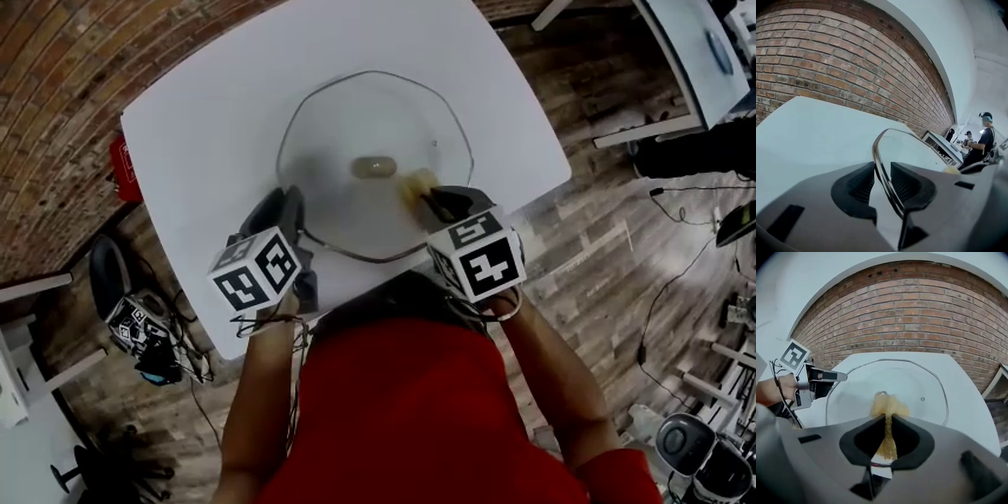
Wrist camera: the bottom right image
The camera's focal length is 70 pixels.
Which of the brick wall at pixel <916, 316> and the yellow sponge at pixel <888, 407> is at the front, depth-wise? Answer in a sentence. The yellow sponge is nearer the lens.
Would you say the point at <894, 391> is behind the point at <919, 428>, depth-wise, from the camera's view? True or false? true
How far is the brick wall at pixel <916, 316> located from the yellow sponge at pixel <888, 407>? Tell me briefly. ~24.4 in
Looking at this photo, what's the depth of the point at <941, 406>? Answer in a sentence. It's about 6.8 in away.
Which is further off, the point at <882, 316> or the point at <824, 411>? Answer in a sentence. It's the point at <882, 316>.
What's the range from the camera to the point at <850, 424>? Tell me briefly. Roughly 2.8 in.
